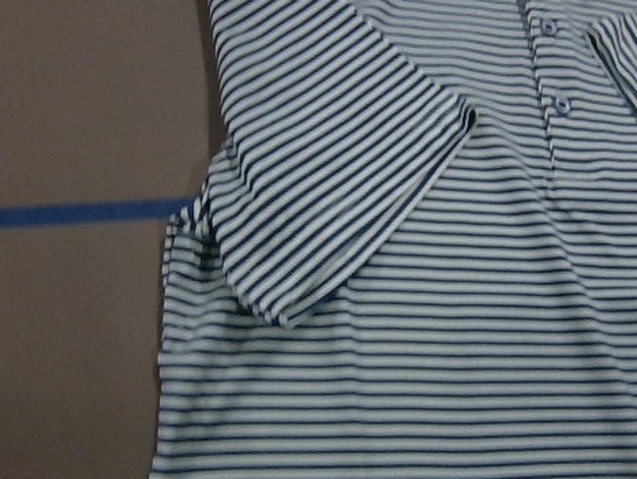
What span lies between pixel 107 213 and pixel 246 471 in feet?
0.424

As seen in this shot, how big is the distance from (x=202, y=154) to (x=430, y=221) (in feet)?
0.378

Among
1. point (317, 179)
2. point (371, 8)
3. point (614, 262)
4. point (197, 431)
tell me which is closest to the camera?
point (197, 431)

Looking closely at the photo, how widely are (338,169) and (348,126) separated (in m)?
0.025

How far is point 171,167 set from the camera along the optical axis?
0.305 metres

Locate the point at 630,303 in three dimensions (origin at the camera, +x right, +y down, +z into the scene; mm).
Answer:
(156, 32, 309)

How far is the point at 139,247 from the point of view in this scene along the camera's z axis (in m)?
0.288

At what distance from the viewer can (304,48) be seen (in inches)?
12.75

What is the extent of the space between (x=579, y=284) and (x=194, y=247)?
0.187m

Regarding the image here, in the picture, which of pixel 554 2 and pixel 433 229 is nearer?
pixel 433 229

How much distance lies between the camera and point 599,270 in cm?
31.6

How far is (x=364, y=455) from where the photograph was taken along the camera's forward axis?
0.866ft

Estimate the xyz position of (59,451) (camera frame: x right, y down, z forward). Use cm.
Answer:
(-10.2, 8.3, 25.3)

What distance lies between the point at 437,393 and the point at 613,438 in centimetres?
8.6

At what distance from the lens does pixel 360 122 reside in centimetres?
31.4

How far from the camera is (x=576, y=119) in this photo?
34.9cm

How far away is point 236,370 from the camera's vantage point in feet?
0.881

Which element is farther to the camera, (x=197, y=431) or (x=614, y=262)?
(x=614, y=262)

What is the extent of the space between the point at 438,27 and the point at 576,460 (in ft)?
0.783

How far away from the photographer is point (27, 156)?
29.6 cm

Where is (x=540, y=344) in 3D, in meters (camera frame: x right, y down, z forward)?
(0.105, 0.050, 0.294)

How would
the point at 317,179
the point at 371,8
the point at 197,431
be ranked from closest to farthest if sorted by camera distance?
the point at 197,431
the point at 317,179
the point at 371,8
